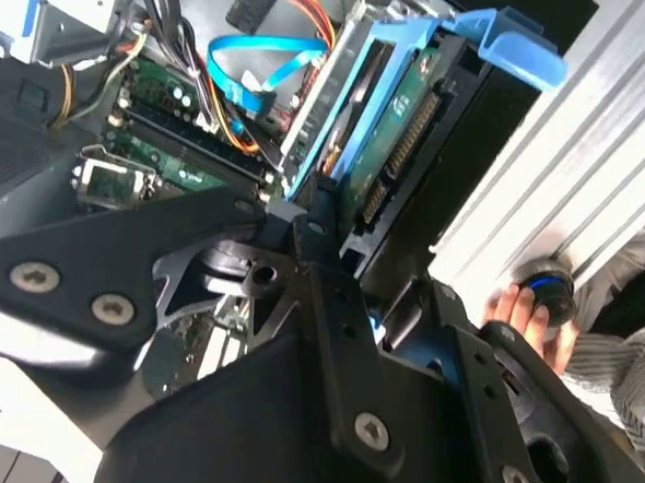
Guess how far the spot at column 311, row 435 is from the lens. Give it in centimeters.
Roughly 6.6 centimeters
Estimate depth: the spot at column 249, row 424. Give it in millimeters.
Roughly 64 millimeters
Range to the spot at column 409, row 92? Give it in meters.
Roughly 0.129 meters
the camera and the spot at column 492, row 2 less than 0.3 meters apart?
Yes
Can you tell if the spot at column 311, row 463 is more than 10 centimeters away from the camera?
No
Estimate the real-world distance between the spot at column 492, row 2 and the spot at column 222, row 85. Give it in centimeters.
Roughly 14.1 centimeters
